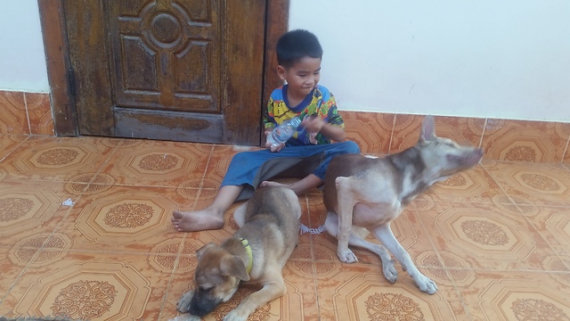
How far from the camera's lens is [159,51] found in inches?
138

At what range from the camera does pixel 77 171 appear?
324 cm

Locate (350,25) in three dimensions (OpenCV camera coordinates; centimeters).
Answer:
(48, -99, 338)

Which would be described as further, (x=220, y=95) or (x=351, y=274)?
(x=220, y=95)

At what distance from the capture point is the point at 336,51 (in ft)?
11.3

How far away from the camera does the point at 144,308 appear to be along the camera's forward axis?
2082 millimetres

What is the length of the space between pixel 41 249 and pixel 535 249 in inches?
109

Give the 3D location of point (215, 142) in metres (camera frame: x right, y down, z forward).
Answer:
(-0.57, -0.15, 3.81)

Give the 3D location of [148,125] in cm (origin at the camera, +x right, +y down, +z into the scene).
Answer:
(-112, -29, 376)

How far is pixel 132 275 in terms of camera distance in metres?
2.28

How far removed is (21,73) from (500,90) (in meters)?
3.73

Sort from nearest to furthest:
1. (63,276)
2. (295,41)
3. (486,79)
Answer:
(63,276), (295,41), (486,79)

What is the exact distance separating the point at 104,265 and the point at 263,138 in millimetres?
1750

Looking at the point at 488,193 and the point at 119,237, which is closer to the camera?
the point at 119,237

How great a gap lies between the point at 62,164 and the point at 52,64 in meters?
0.81

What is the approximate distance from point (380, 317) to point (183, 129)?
2300mm

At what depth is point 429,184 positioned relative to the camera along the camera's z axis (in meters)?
2.31

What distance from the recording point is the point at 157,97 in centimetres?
369

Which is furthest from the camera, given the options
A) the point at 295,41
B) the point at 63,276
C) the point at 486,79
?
the point at 486,79

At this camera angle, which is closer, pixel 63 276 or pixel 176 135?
pixel 63 276

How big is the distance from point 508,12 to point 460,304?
2.25 metres

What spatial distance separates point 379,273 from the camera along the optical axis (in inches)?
95.1

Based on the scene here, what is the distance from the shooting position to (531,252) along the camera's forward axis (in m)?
2.66
